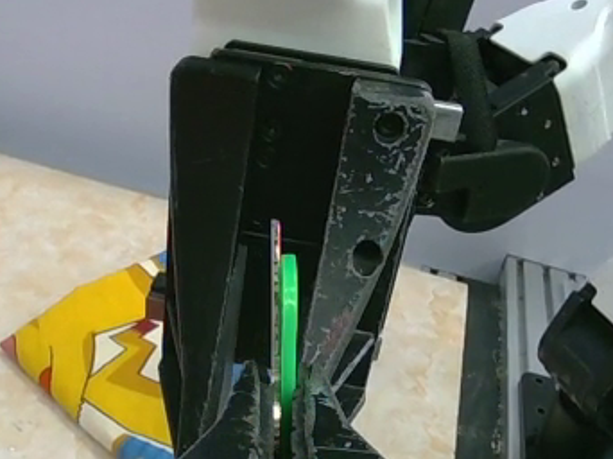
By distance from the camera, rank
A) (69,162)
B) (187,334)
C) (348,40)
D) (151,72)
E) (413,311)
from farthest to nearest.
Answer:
1. (69,162)
2. (151,72)
3. (413,311)
4. (348,40)
5. (187,334)

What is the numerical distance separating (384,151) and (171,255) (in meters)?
0.06

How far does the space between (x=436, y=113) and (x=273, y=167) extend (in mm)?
46

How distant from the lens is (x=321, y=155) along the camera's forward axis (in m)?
0.18

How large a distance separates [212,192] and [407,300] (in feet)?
1.80

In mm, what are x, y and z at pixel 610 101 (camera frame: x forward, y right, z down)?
(306, 129, -54)

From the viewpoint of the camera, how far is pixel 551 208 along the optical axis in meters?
0.78

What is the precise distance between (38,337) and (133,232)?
21.7 cm

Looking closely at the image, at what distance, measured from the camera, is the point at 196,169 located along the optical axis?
178mm

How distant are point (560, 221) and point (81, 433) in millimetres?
552

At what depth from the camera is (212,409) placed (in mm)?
166

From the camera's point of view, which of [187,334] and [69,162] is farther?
[69,162]

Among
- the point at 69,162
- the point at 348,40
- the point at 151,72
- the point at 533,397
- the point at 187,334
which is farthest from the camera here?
the point at 69,162

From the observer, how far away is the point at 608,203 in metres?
0.76

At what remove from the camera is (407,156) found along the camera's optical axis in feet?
0.58

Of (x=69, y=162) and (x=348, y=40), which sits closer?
(x=348, y=40)

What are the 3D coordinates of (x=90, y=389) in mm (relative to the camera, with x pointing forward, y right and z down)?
(489, -155, 115)

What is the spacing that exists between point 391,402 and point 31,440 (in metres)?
0.28

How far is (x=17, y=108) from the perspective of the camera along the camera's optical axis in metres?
0.87

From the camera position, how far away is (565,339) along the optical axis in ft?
1.53

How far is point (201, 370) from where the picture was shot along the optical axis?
0.17m

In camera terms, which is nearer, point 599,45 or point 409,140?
point 409,140

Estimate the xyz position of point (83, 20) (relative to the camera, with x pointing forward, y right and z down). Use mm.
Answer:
(795, -250, -232)
